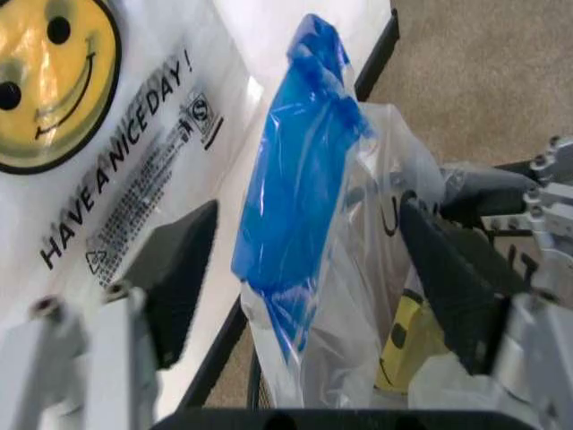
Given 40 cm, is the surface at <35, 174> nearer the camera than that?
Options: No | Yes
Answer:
Yes
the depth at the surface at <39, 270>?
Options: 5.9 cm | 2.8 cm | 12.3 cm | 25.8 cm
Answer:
25.8 cm
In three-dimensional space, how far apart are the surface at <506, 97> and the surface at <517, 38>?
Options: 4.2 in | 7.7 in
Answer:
4.2 in
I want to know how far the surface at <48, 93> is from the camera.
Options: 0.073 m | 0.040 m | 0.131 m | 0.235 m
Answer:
0.235 m
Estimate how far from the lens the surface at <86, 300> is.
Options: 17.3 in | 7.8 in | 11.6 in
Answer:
11.6 in
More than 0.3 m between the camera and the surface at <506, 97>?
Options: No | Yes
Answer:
Yes
